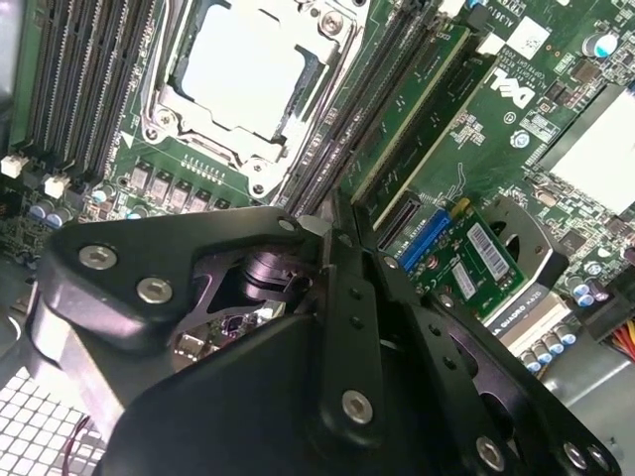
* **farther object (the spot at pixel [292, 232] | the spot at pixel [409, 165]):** the spot at pixel [409, 165]
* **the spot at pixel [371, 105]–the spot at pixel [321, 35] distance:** 3.5 cm
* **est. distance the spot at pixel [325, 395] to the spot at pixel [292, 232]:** 6.2 cm
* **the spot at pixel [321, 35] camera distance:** 15.6 cm
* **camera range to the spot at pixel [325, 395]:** 6.4 cm
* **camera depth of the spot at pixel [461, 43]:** 14.0 cm
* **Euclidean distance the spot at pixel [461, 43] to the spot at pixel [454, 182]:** 6.8 cm
